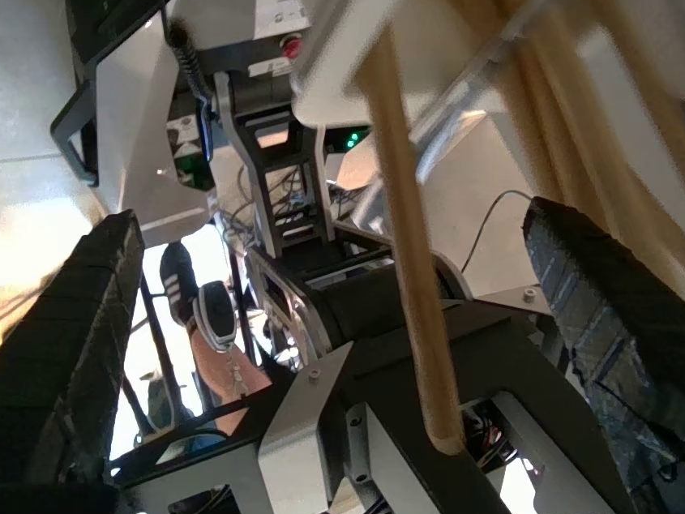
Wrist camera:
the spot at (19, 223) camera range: 1114 millimetres.
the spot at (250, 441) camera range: 411 millimetres.
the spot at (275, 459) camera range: 411 millimetres.
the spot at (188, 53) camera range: 510 millimetres.
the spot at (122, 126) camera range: 607 millimetres.
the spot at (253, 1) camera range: 503 millimetres.
